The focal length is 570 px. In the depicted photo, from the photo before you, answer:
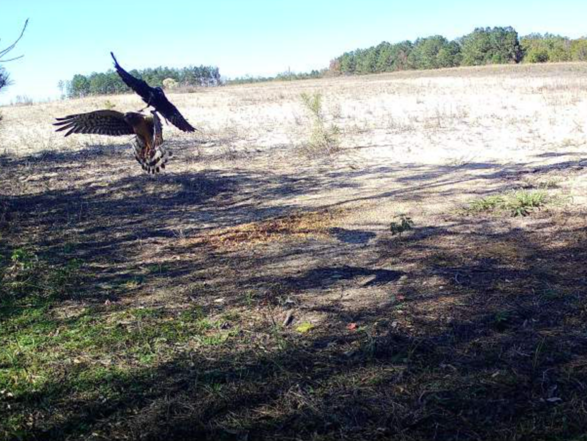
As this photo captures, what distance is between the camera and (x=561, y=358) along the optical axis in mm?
3253

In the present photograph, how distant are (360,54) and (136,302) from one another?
2907 inches

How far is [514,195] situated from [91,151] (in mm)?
9361

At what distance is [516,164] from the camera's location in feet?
31.7

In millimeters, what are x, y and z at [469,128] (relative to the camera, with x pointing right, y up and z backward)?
(4204, 2196, -13553)

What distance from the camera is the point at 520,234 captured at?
5.79 m

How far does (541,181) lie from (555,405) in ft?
19.2

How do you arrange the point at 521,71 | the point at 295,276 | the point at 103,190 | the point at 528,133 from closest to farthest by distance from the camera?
the point at 295,276, the point at 103,190, the point at 528,133, the point at 521,71

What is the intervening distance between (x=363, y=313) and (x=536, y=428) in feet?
5.19

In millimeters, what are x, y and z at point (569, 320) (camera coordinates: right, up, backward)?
(1804, -654, -3710)

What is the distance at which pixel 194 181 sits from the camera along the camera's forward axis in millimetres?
9396

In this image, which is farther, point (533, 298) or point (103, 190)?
point (103, 190)

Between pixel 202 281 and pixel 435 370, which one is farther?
pixel 202 281

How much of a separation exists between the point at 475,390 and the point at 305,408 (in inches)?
35.1

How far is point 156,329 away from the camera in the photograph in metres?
3.98

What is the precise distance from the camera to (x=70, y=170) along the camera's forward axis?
10839mm

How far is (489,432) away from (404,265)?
250 centimetres

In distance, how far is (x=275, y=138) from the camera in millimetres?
14199

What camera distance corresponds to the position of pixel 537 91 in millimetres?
20835

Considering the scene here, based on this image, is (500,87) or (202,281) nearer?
(202,281)

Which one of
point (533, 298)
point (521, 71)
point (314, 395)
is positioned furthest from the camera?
point (521, 71)

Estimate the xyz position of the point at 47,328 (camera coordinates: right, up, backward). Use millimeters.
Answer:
(-1767, -770, -4104)

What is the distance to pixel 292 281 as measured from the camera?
190 inches
